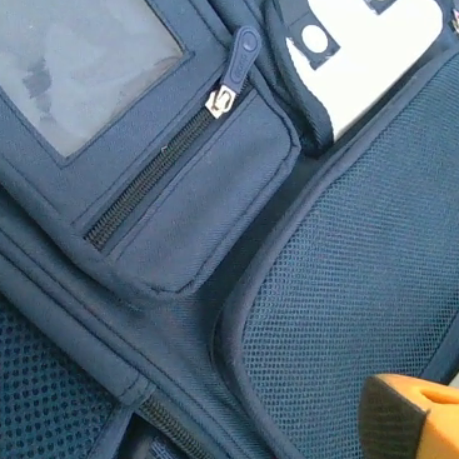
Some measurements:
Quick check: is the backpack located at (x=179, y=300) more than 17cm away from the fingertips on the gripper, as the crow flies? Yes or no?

no

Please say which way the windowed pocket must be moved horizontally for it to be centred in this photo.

right

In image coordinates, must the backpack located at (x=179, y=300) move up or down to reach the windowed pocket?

up

